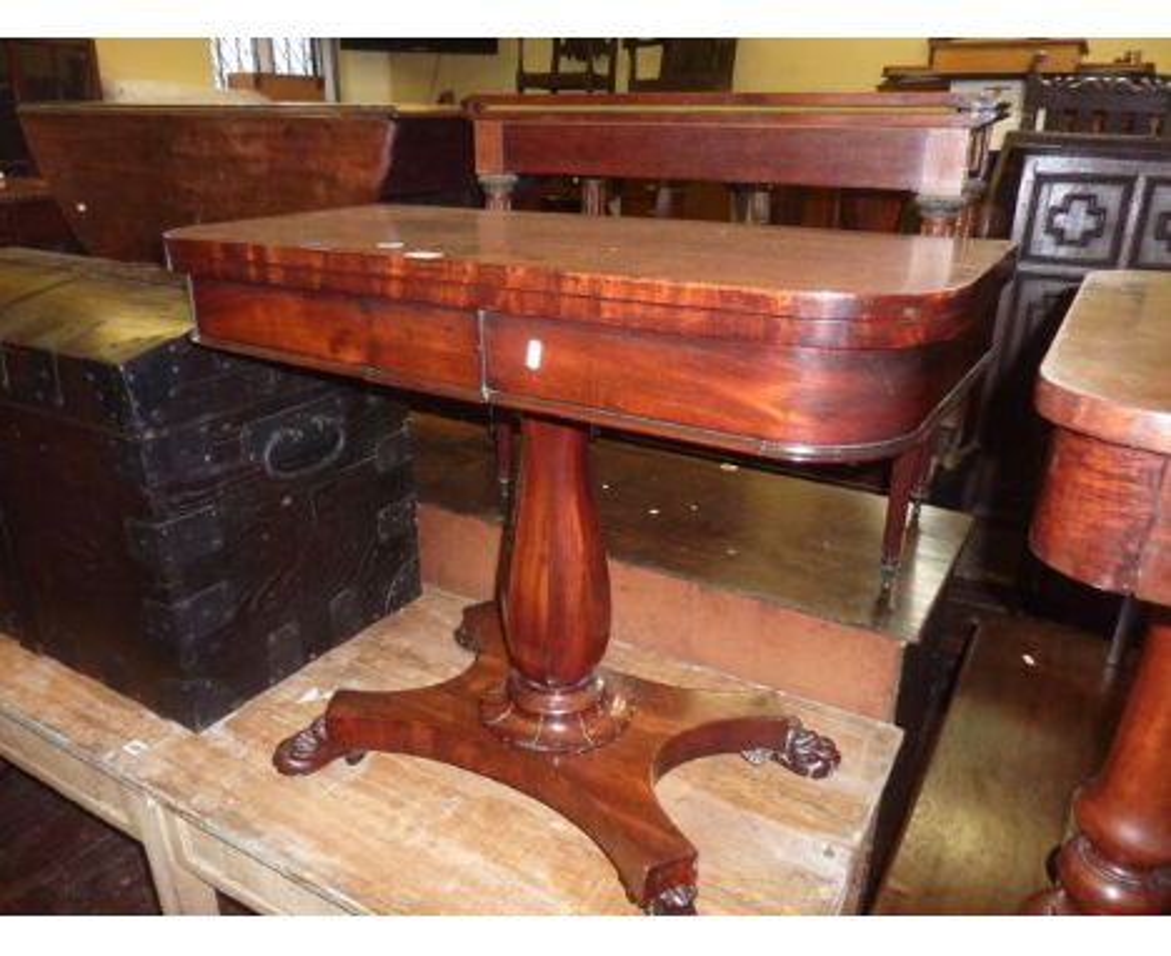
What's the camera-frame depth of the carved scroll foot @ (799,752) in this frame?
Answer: 153.2cm
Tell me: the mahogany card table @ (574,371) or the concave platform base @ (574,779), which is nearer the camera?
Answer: the mahogany card table
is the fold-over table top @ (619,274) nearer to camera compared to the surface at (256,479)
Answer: yes
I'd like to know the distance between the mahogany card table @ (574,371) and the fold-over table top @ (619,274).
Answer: 10.1cm
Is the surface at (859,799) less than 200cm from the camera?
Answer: yes
